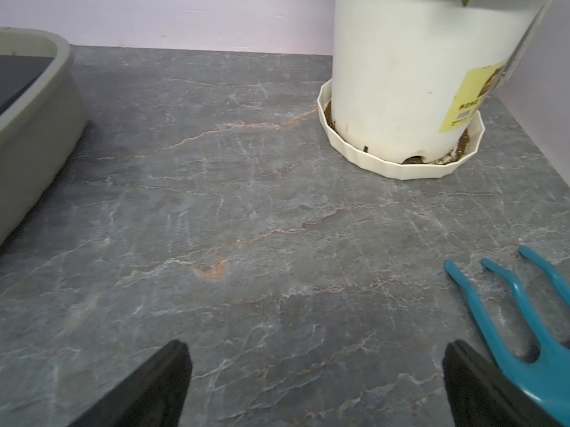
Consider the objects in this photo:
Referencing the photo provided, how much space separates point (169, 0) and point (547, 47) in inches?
18.94

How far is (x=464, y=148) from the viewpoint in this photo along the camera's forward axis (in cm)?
23.9

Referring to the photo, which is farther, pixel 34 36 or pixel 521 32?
pixel 34 36

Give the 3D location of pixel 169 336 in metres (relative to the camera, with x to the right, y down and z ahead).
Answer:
(-0.065, 0.065, 0.162)

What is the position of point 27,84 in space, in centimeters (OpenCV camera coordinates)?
(-18.2, -8.6, 21.0)

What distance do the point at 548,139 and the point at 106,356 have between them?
1.560 feet

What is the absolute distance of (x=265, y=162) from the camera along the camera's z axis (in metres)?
0.243

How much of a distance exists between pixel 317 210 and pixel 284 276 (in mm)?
58

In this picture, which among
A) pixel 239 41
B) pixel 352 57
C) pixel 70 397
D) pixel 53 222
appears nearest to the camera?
pixel 70 397

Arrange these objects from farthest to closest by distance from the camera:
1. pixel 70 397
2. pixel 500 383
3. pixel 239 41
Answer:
pixel 239 41
pixel 70 397
pixel 500 383

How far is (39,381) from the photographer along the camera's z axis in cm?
15.3

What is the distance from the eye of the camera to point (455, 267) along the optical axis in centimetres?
17.5

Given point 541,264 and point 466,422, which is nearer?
point 466,422

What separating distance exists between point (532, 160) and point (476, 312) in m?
0.184

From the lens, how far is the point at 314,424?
134 millimetres

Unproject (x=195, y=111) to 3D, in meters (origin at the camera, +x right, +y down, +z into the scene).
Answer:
(-0.091, -0.100, 0.289)

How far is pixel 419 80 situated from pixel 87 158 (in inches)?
10.85

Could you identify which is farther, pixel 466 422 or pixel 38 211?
pixel 38 211

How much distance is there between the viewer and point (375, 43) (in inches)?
6.63

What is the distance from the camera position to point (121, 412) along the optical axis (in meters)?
0.070

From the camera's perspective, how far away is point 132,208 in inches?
8.58

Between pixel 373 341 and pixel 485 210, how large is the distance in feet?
0.472

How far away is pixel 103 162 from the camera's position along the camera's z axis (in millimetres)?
248
